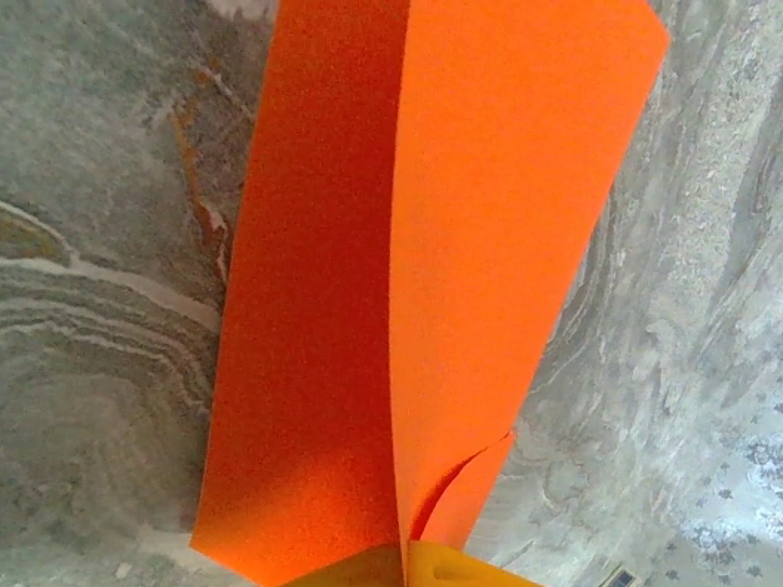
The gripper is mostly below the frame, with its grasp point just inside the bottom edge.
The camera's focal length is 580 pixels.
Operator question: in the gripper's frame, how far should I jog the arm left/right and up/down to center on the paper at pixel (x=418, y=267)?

2 millimetres right / 45 millimetres up

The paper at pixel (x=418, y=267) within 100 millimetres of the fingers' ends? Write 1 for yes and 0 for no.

1

